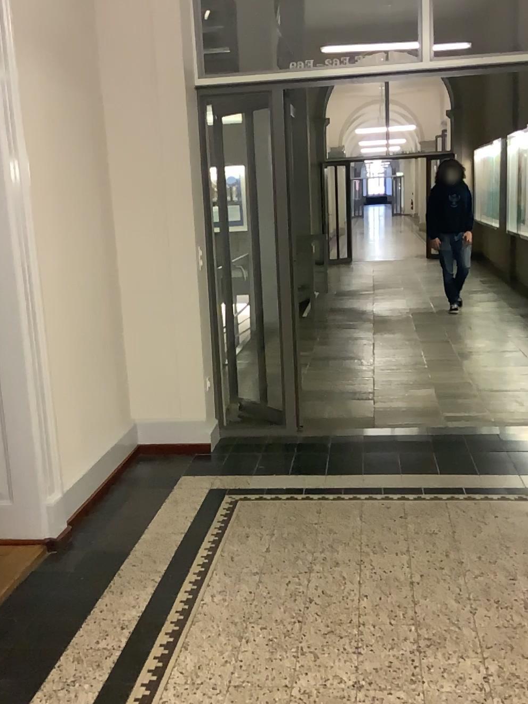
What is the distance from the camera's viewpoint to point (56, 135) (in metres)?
4.06

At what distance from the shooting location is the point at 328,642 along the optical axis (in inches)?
113

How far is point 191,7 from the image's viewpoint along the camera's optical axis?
4771mm

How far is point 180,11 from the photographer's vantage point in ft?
15.4

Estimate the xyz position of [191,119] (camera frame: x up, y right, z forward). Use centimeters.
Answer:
(132, -41, 485)

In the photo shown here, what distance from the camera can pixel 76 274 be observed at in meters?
4.35

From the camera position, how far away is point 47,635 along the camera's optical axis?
2.99 m

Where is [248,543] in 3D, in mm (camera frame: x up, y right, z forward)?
(-841, -71, 3726)

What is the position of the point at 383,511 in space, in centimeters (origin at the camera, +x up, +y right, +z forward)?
(-76, 57, 404)

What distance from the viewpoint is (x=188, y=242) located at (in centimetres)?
494

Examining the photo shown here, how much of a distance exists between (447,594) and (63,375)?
206 cm

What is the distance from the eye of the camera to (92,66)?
185 inches

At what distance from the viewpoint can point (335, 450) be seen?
488 cm

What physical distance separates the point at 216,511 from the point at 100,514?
567mm

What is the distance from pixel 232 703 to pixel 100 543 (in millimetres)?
1405
